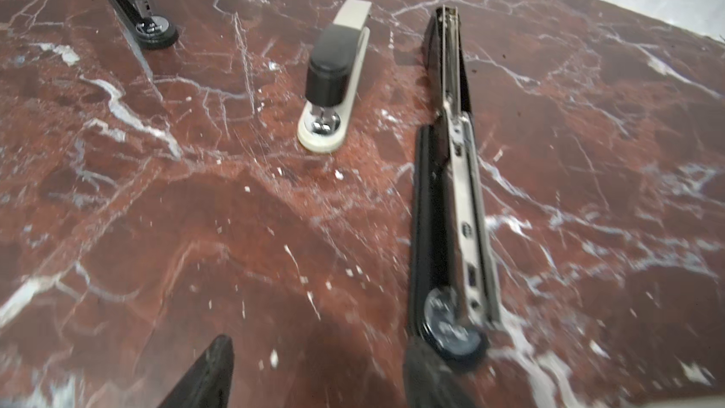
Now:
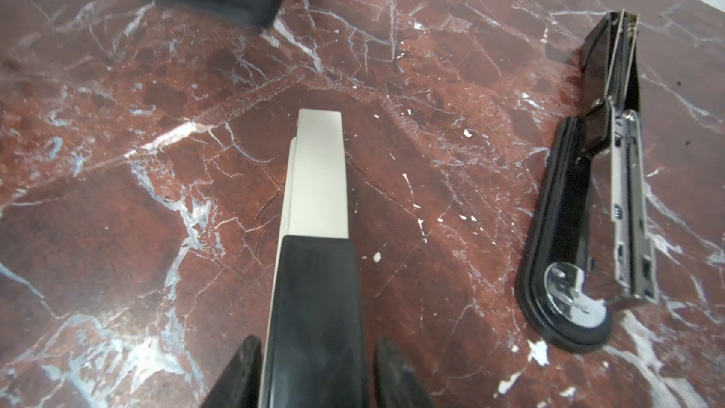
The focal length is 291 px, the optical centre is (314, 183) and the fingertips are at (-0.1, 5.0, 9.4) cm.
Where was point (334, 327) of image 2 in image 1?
out of view
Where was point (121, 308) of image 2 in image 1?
out of view
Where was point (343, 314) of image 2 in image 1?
out of view
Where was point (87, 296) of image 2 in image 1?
out of view
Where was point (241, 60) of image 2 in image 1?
[82, 172]
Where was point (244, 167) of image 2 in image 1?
[108, 312]
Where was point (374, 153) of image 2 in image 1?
[252, 234]
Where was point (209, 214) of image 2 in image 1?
[76, 393]
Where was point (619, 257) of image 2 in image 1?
[470, 285]
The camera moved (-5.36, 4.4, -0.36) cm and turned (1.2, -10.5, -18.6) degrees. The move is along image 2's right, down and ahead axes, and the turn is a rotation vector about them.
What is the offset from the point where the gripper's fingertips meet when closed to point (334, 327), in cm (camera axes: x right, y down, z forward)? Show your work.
Same point in image 1: out of view, so can't triangulate
Estimated depth ≈ 8.2 cm
Right of the camera ≈ 0.6 cm
Down from the camera ≈ 3.8 cm
From the fingertips = (right, down, depth) - fingertips = (0.6, 3.8, 8.2) - (-0.1, 5.0, 9.4) = (0.7, -1.2, -1.2) cm
Is that point where the fingertips would close? maybe
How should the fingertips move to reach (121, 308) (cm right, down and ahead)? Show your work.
Same point in image 1: out of view, so can't triangulate
Estimated depth ≈ 13.3 cm
Right of the camera ≈ -8.8 cm
Down from the camera ≈ 5.3 cm
From the fingertips = (right, down, depth) - fingertips = (-8.8, 5.3, 13.3) - (-0.1, 5.0, 9.4) = (-8.7, 0.3, 3.9) cm
Is that point where the fingertips would close? no
